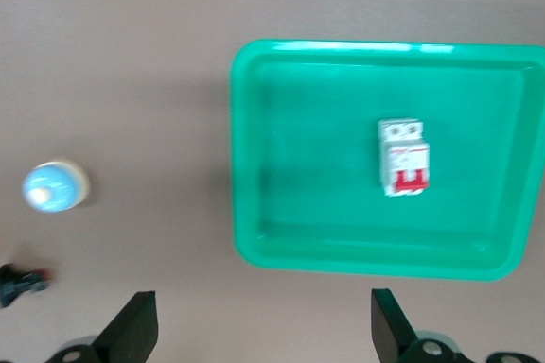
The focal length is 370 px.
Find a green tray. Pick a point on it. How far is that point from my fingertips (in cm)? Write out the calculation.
Where the fingertips would meet: at (263, 296), depth ≈ 16.4 cm
Green tray: at (314, 211), depth ≈ 44.4 cm
Forward = object depth - fingertip depth = 44.4 - 16.4 = 28.0 cm
Right of the fingertips ≈ 4.3 cm
Down from the fingertips ≈ -0.2 cm
Total distance = sqrt(forward^2 + right^2 + down^2) = sqrt(28.0^2 + 4.3^2 + (-0.2)^2) = 28.3 cm
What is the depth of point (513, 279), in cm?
45.1
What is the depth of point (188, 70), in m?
0.407
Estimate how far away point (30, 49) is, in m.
0.414
